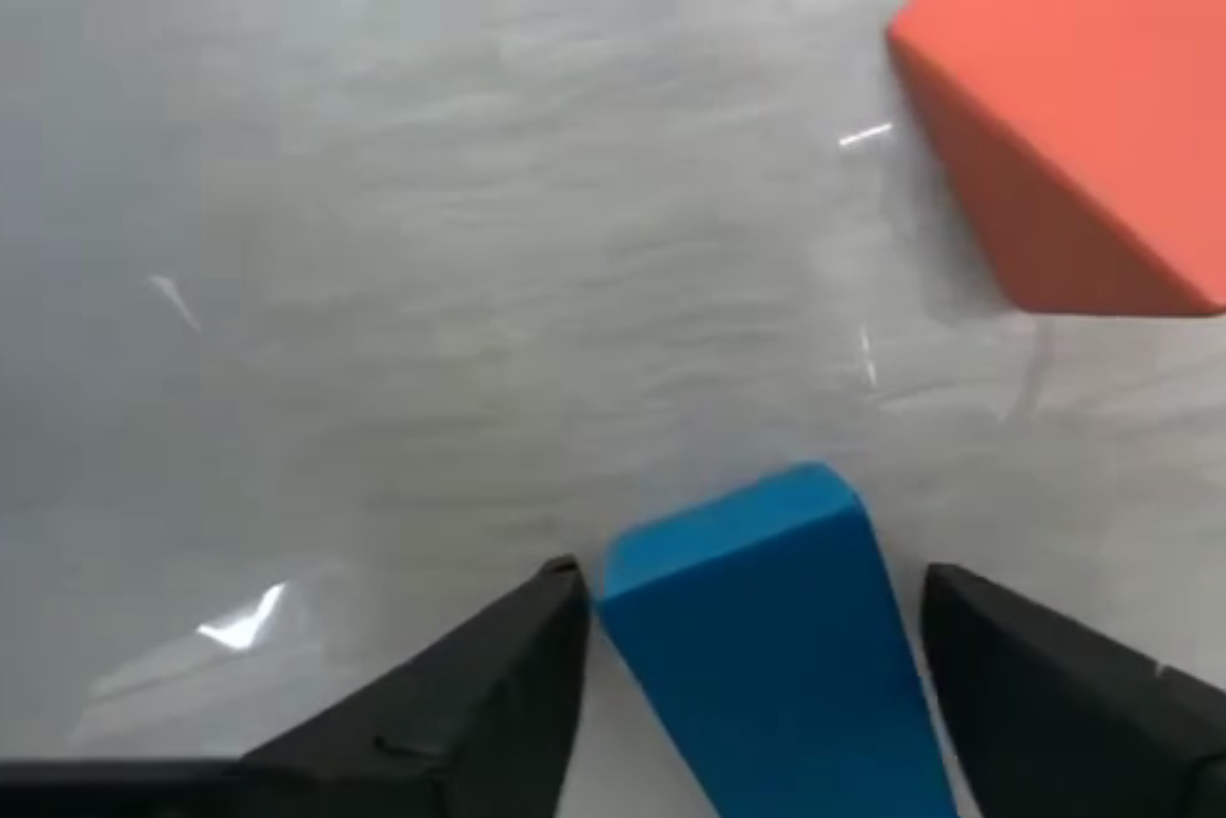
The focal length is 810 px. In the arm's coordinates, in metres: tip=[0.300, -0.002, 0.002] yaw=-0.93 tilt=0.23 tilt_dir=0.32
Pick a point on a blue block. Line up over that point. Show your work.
Blue block: at (767, 684)
Where the gripper would land: (760, 595)
Offset right in the image ≈ -0.002 m
Offset up in the image ≈ -0.005 m
Image right, in the arm's axes = (cos(yaw), sin(yaw)) = (cos(-0.93), sin(-0.93)) = (0.598, -0.802)
Image up, in the arm's axes = (-sin(yaw), cos(yaw)) = (0.802, 0.598)
Move = offset right × image right + offset up × image up = -0.002 × (0.598, -0.802) + (-0.005) × (0.802, 0.598) = (-0.005, -0.001) m
Target = tip + move = (0.300, -0.002) + (-0.005, -0.001) = (0.295, -0.003) m
Distance to move = √((-0.005)² + (-0.001)²) = 0.005 m
Lined up already (within 0.02 m)? 0.005 < 0.02, so yes
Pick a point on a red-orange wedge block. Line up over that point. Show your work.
Red-orange wedge block: at (1152, 137)
Where the gripper would land: (760, 595)
Offset right in the image ≈ 0.031 m
Offset up in the image ≈ 0.053 m
Image right, in the arm's axes = (cos(yaw), sin(yaw)) = (cos(-0.93), sin(-0.93)) = (0.598, -0.802)
Image up, in the arm's axes = (-sin(yaw), cos(yaw)) = (0.802, 0.598)
Move = offset right × image right + offset up × image up = 0.031 × (0.598, -0.802) + 0.053 × (0.802, 0.598) = (0.061, 0.007) m
Target = tip + move = (0.300, -0.002) + (0.061, 0.007) = (0.361, 0.005) m
Distance to move = √(0.061² + 0.007²) = 0.061 m
Lined up already (within 0.02 m)? 0.061 ≥ 0.02, so no
